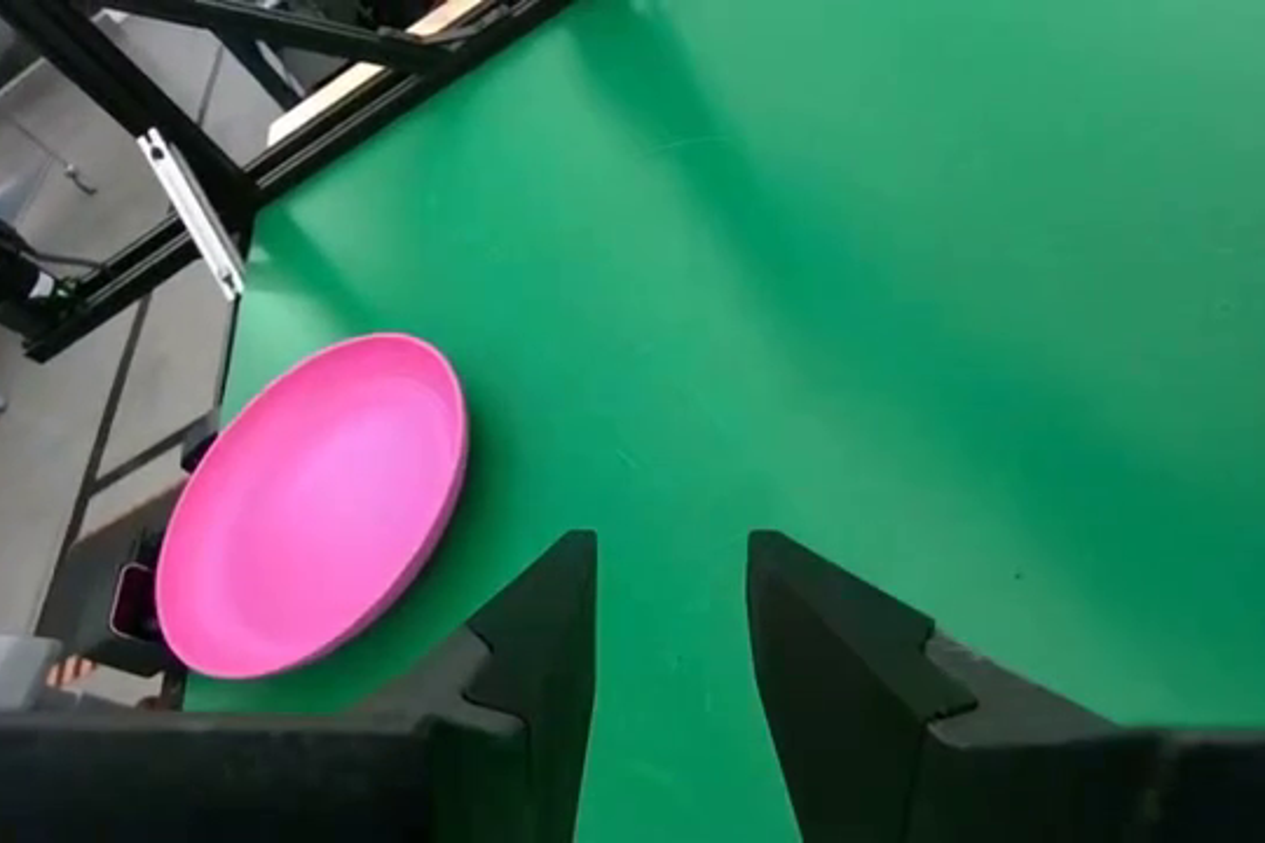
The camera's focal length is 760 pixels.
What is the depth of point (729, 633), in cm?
27.3
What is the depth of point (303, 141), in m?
0.705
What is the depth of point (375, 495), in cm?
39.4
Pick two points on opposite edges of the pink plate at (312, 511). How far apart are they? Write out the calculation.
Physical span ~ 18.8 cm
Edge pixels: (178, 657), (448, 364)
Span in the image = sqrt((448 - 178)**2 + (657 - 364)**2) = 398 px
